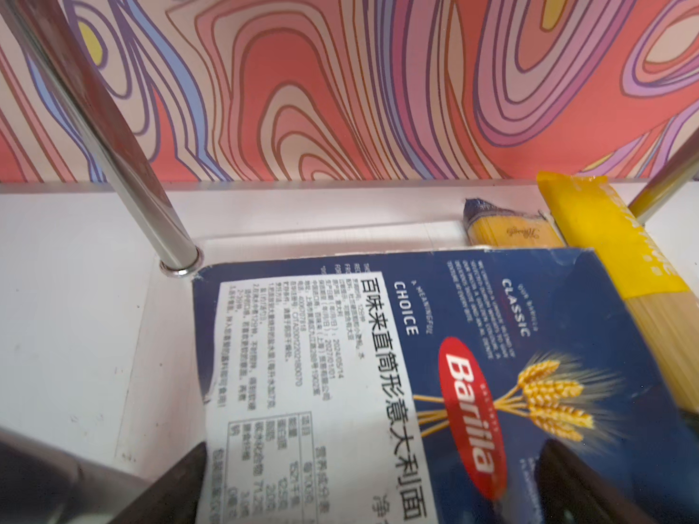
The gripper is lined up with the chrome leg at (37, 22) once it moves 145 millimeters left and 119 millimeters up.
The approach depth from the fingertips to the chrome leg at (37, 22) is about 107 millimeters.
